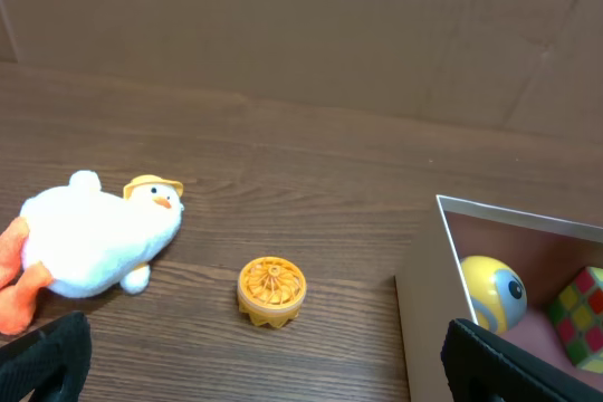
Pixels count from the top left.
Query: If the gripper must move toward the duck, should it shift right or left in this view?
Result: left
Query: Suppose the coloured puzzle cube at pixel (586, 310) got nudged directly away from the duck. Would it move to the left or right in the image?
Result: right
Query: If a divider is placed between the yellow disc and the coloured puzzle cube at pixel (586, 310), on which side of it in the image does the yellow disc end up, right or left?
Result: left
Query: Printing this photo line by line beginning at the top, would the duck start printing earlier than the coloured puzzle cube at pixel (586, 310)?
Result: yes
